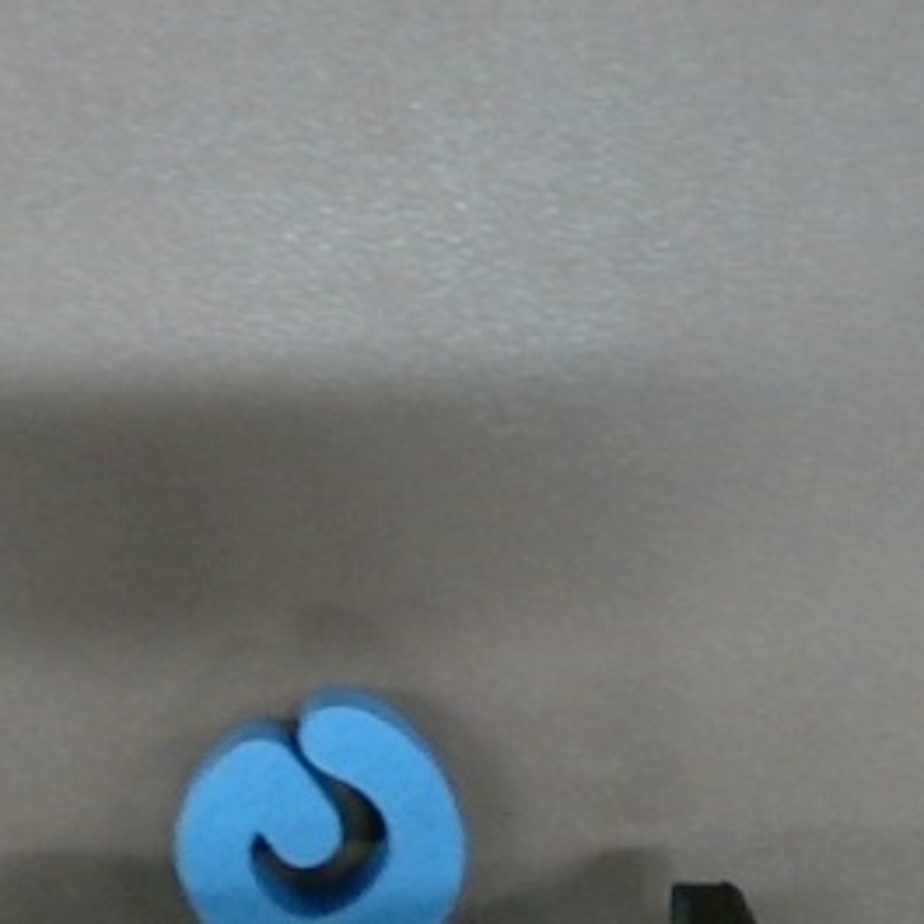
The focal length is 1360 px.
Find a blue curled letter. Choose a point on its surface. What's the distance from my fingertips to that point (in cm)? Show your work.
Where the fingertips would meet: pixel (307, 918), depth ≈ 16.4 cm
Blue curled letter: pixel (260, 796), depth ≈ 14.7 cm
Forward = object depth - fingertip depth = 14.7 - 16.4 = -1.7 cm
Right of the fingertips ≈ -0.4 cm
Down from the fingertips ≈ -1.9 cm
Distance = √(forward² + right² + down²) = √((-1.7)² + (-0.4)² + (-1.9)²) = 2.6 cm
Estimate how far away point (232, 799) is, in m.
0.147
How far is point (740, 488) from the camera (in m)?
0.156
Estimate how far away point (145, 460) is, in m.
0.152
